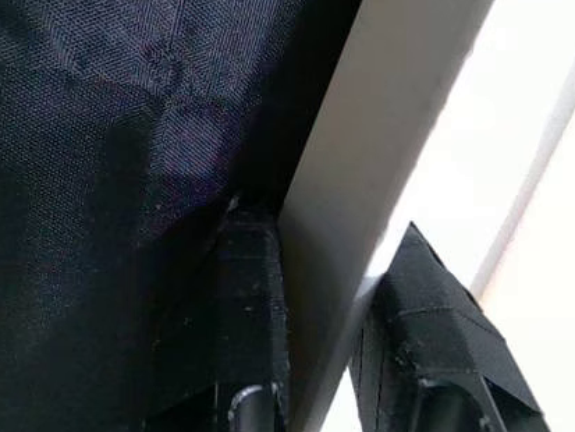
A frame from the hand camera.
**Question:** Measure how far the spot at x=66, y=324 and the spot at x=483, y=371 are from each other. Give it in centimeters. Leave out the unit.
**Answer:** 7

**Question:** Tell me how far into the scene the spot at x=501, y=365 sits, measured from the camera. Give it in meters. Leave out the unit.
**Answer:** 0.07

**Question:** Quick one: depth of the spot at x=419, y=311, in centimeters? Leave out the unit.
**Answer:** 7

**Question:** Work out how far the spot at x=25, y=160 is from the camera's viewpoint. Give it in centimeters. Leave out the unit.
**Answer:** 8

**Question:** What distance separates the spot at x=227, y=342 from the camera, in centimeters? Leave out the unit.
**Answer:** 6

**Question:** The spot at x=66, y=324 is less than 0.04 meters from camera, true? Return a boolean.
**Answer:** false

